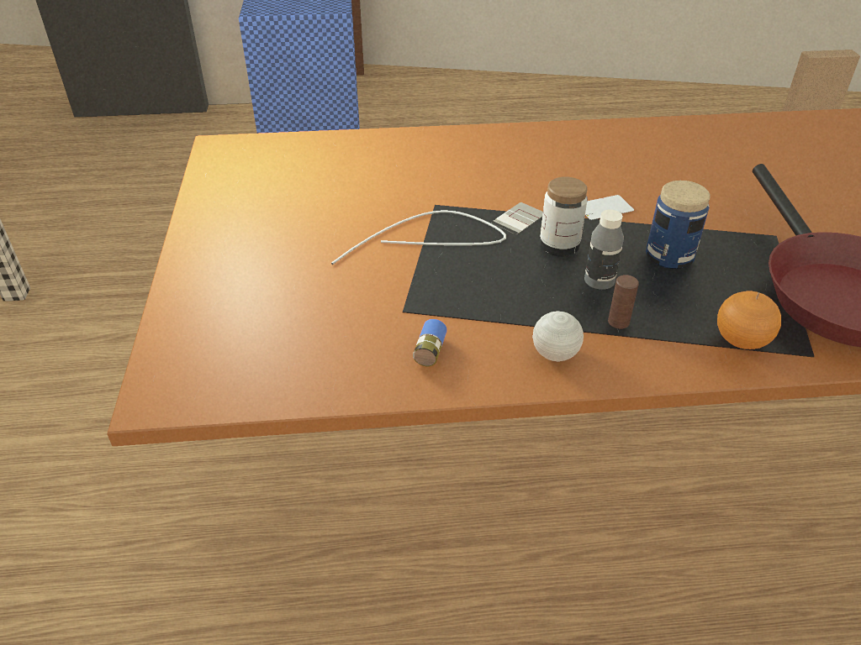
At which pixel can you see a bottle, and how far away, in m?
[604,251], 1.092 m

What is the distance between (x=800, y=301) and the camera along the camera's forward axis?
3.638 feet

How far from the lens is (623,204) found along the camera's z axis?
1.314 m

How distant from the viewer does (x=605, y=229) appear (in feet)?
3.540

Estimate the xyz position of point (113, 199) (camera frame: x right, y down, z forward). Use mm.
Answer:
(-1234, -480, 2953)

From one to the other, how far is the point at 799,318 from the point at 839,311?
7.6 centimetres

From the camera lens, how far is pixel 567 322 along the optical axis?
3.226 feet

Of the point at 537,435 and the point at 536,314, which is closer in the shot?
the point at 536,314

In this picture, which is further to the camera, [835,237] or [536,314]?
[835,237]

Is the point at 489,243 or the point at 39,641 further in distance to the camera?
the point at 39,641

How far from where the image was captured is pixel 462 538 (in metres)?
1.808

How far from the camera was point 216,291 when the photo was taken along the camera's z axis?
1.136m

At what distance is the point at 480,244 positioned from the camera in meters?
1.221

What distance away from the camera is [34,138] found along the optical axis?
3334 mm

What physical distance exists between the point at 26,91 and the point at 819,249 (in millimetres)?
3750

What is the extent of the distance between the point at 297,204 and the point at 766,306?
2.523ft

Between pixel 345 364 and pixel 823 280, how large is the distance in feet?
2.399

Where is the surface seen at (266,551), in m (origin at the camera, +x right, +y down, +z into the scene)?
(-0.385, 0.539, 1.782)
